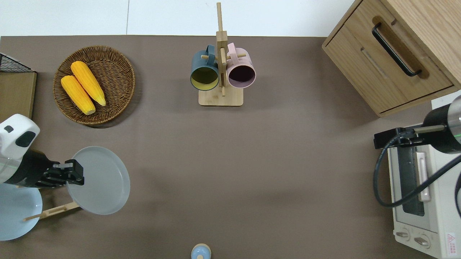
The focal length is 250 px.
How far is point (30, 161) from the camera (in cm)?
47.5
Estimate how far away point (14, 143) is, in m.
0.44
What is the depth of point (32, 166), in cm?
47.7
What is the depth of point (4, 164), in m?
0.43
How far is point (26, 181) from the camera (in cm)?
48.0
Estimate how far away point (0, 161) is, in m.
0.42
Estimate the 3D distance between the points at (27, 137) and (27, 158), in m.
0.05
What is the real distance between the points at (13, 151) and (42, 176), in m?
0.08
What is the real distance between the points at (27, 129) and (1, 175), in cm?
8.7
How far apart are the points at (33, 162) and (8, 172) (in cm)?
4.6
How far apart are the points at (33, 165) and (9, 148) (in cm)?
6.0
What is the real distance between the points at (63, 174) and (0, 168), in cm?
13.1
